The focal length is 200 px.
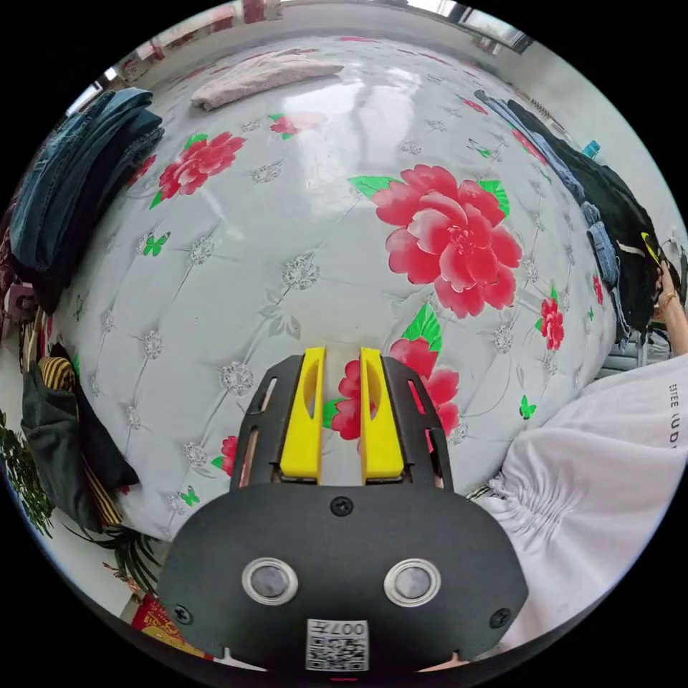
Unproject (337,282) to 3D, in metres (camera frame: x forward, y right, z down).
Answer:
(0.184, -0.007, -0.065)

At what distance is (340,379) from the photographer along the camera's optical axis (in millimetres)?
188

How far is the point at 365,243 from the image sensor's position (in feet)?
0.603

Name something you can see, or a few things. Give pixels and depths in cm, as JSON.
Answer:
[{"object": "big bed", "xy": [302, 215], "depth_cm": 18.3}, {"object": "flowered bed", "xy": [302, 236], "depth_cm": 18.1}]

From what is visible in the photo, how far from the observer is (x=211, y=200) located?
0.178 meters

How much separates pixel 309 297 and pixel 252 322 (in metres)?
0.060

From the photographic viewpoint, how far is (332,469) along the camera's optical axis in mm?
192

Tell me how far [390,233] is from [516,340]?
0.656 ft

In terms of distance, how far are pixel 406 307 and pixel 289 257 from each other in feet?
0.410

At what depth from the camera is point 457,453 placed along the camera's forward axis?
0.196m

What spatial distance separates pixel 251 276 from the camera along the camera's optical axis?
0.181m

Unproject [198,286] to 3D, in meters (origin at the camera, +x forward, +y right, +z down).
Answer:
(0.180, -0.162, -0.071)

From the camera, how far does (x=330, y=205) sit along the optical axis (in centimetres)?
18.2

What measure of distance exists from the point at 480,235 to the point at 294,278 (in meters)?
0.227

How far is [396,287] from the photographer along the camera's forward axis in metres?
0.187
